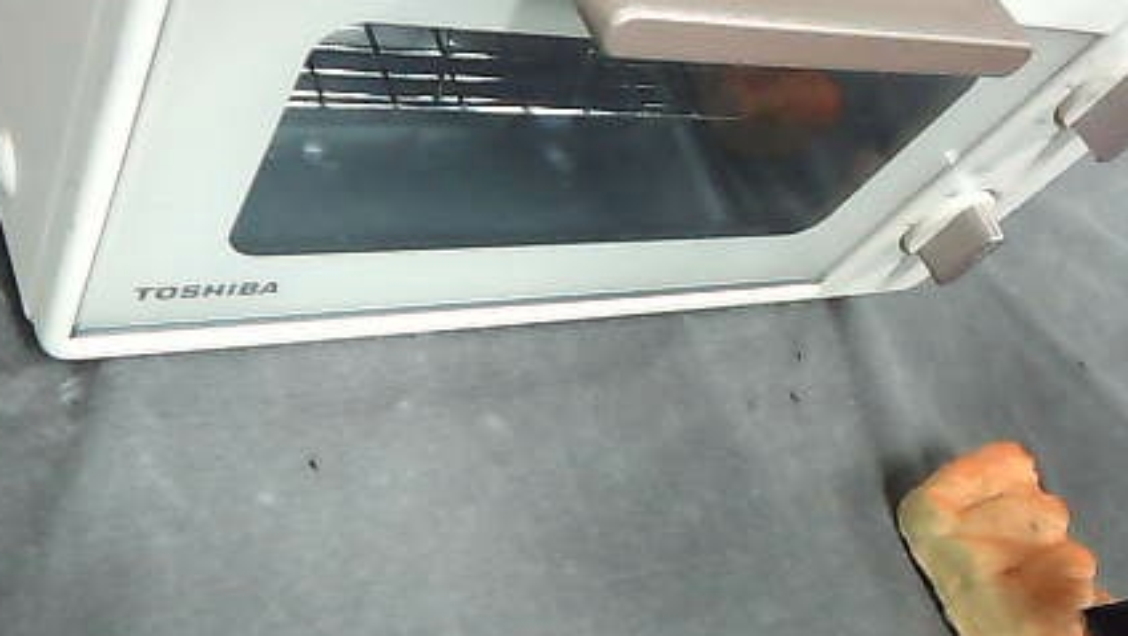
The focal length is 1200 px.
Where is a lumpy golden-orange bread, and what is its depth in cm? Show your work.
Pixel: (998, 560)
Edges: (953, 625), (1088, 551)
Span in pixels = sqrt((1088 - 953)^2 + (625 - 551)^2) = 154 px
Physical span: about 5.5 cm
Distance from the camera = focal length * physical span / span in pixels = 1200 * 5.5 / 154 = 42.9 cm
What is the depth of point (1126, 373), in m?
0.614
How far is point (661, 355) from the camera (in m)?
0.476
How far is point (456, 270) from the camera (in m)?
0.377
